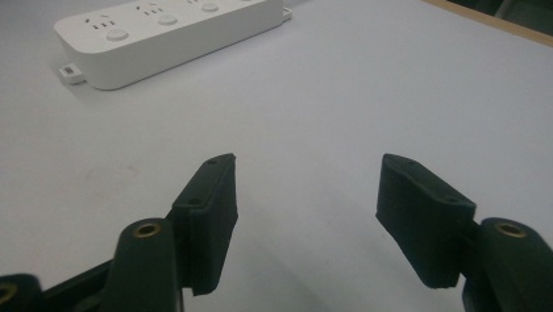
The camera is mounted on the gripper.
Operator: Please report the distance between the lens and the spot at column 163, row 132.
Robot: 196 mm
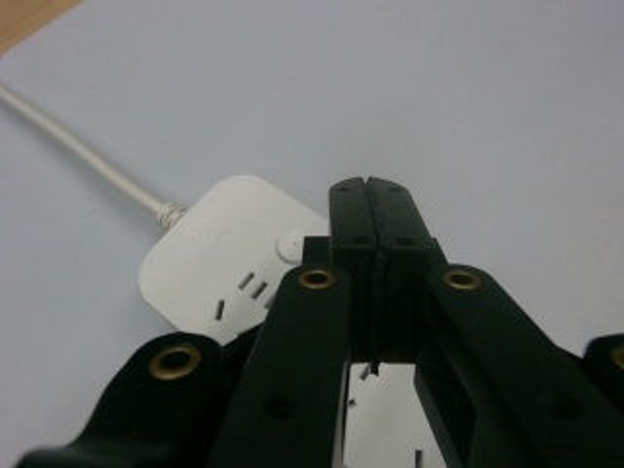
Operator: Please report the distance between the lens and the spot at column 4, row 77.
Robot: 267 mm
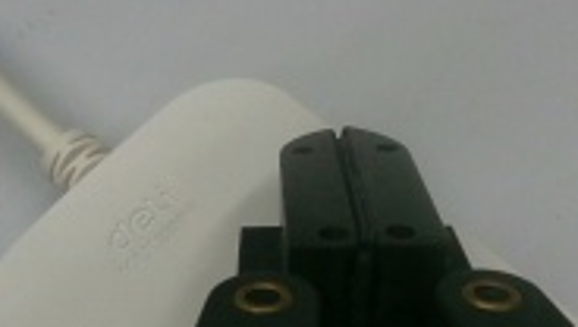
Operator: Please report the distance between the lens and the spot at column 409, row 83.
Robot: 161 mm
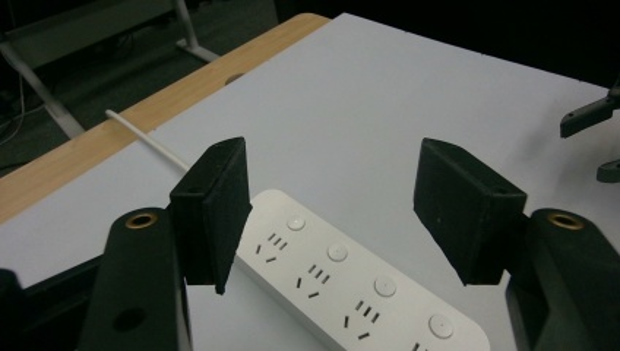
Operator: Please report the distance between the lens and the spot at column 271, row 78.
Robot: 451 mm
